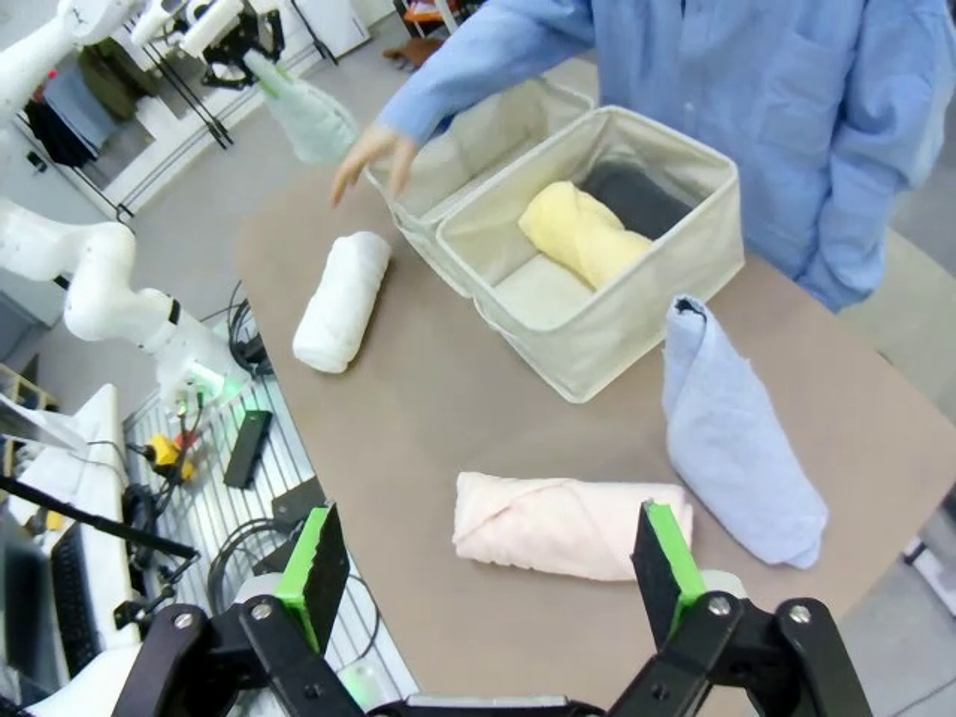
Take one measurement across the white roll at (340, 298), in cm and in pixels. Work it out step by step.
True span: about 8.2 cm
Edge pixels: (317, 289), (371, 312)
Apparent span = sqrt((371 - 317)^2 + (312 - 289)^2) = 59 px
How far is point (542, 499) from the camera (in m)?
0.46
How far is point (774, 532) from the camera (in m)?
0.40
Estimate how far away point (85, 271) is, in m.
0.72
